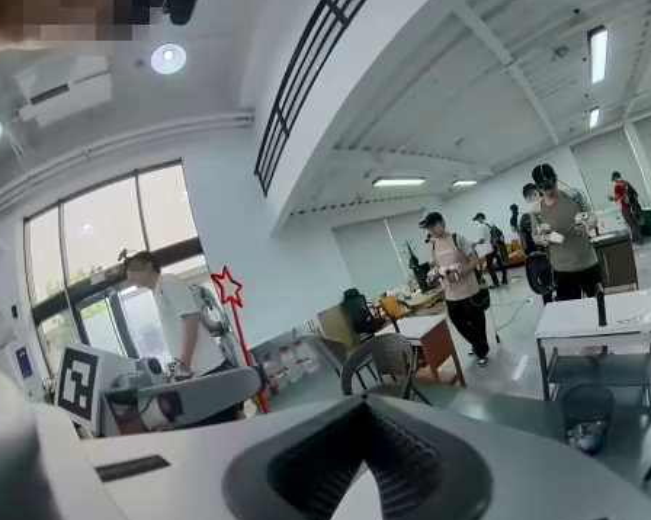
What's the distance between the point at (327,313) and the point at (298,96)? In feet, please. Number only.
11.3
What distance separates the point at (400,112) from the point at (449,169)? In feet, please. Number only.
8.9
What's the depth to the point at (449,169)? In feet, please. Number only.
13.7
